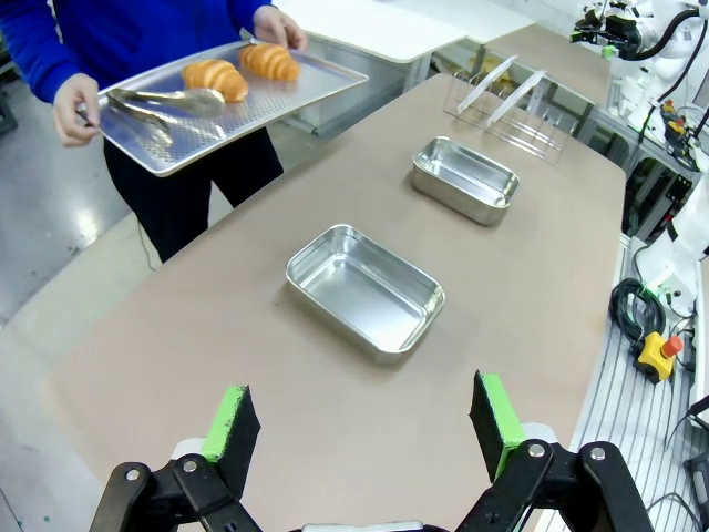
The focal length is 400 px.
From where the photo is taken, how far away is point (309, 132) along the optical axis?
2.294m

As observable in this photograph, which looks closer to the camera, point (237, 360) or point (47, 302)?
point (237, 360)

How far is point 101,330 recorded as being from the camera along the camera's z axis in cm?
45.3

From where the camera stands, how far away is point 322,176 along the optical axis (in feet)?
2.249

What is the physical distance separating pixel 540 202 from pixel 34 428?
1.727 m

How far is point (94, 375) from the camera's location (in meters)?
0.415

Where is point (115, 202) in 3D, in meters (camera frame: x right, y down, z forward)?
(-1.219, -0.356, 1.779)

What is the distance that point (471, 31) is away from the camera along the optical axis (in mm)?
1869

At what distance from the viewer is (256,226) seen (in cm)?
59.7

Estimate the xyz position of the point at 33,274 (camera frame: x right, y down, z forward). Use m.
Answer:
(-1.503, 0.010, 1.454)

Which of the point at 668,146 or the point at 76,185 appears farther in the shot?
the point at 76,185

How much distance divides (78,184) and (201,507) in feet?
7.714

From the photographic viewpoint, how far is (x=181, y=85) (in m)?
0.570

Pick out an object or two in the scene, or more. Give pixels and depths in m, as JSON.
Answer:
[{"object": "bread", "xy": [216, 79], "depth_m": 0.533}, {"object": "tray", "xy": [317, 79], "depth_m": 0.661}]

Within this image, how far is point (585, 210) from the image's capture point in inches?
29.64

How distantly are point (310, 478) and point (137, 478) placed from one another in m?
0.350

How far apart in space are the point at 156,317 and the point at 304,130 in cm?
204.1

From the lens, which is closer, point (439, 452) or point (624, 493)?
point (624, 493)
